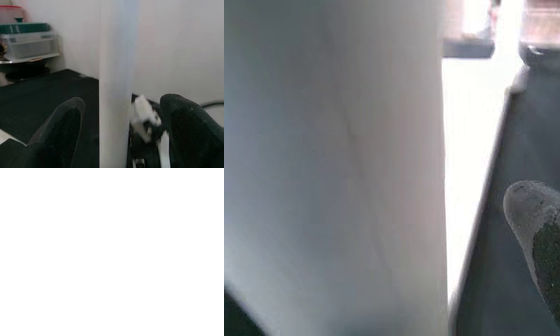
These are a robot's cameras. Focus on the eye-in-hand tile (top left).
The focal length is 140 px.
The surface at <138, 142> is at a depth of 6.4 inches.
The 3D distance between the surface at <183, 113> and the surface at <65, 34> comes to 35.5 inches.
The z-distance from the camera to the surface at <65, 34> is 33.7 inches.
